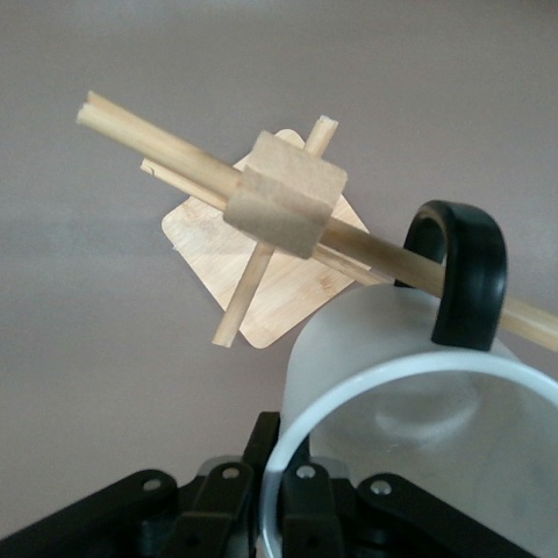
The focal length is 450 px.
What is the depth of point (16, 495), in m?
0.446
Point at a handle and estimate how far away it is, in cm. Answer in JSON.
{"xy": [459, 233], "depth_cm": 11.5}
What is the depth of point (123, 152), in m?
0.435
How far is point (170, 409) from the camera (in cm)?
45.4
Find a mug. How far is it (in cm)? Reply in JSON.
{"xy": [441, 409], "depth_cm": 19.6}
